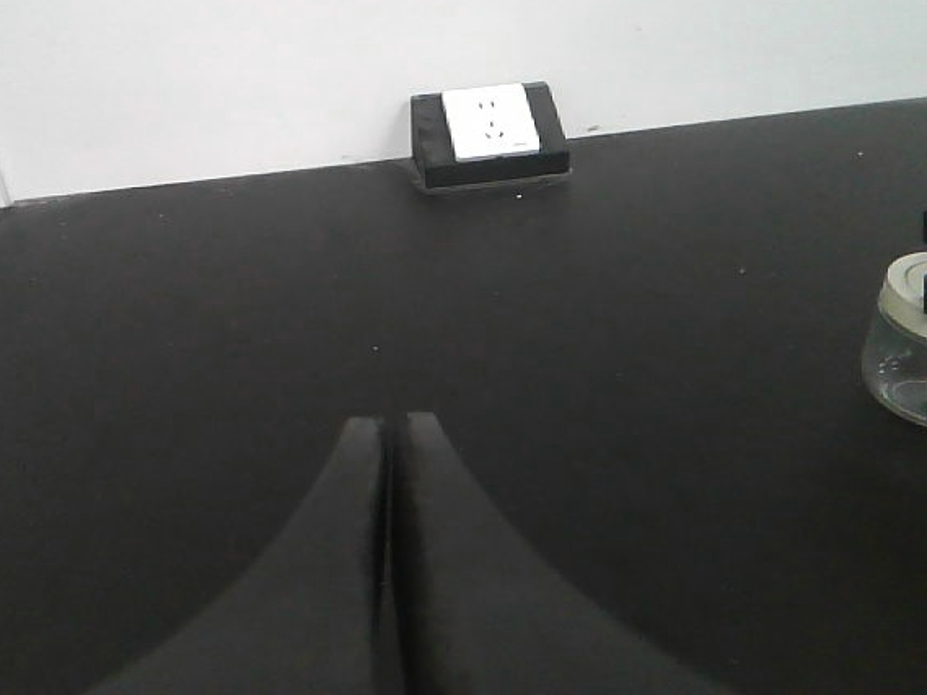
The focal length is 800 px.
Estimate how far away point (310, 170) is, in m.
0.85
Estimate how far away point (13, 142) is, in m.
0.80
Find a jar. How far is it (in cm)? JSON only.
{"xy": [900, 347], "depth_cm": 44.7}
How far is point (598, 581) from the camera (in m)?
0.39
